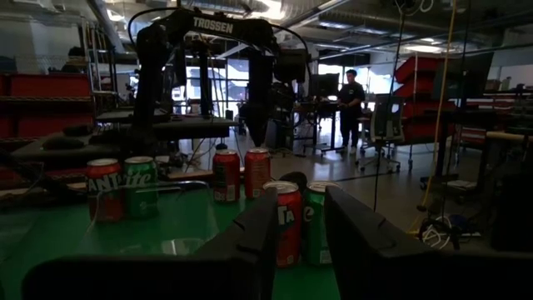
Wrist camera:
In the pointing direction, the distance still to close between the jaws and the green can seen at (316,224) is 242 millimetres.
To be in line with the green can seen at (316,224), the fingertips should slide 60 millimetres to the right.
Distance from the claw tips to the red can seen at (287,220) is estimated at 297 millimetres.
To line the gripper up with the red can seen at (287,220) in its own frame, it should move 17 millimetres to the right and 176 millimetres down.
